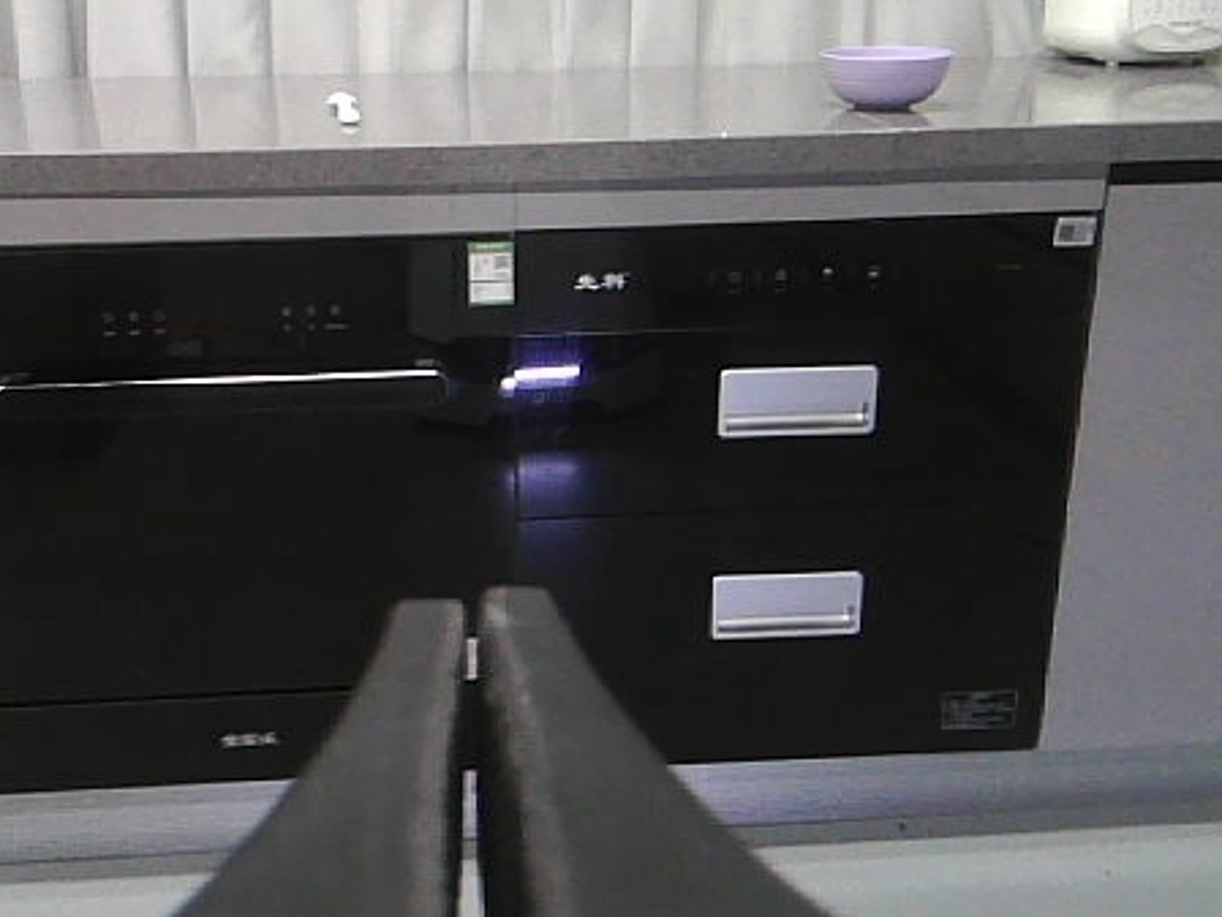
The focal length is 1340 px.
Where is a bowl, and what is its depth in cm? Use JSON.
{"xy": [869, 74], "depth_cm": 137.6}
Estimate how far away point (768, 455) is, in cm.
140.7
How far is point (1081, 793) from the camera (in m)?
1.560
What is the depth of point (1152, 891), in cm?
146.4
